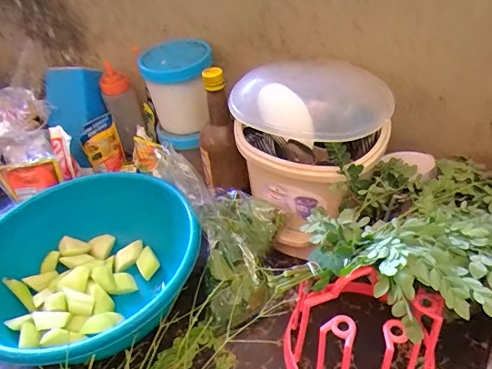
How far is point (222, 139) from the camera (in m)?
0.597
